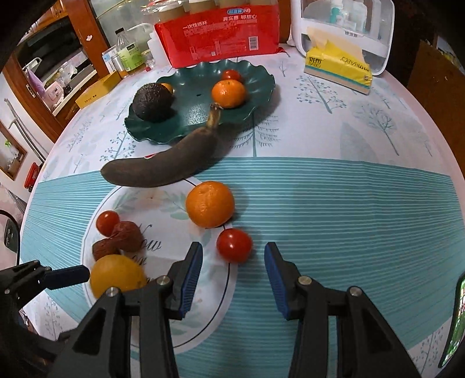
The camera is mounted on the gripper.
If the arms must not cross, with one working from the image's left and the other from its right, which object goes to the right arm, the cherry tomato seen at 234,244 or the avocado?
The cherry tomato
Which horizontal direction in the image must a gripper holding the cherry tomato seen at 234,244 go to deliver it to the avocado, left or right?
Left
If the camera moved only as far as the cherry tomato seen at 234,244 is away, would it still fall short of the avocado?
Yes
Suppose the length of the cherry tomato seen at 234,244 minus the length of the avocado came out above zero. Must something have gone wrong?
Yes
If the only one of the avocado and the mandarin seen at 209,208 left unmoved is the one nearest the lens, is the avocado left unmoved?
No
